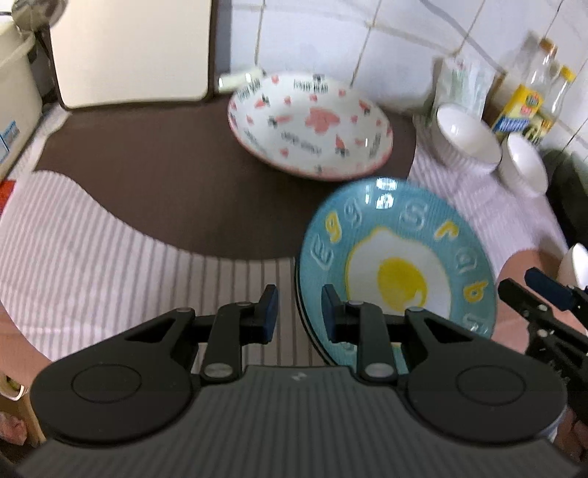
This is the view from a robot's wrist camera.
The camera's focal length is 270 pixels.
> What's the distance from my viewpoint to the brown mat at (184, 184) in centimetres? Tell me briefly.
Depth: 26.1 centimeters.
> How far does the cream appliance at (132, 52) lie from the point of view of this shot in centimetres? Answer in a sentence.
I'd estimate 23.7 centimeters.
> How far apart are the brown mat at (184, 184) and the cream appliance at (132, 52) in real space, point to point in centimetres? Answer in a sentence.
The distance is about 18.9 centimeters.
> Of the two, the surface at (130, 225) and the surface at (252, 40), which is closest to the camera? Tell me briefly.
the surface at (130, 225)
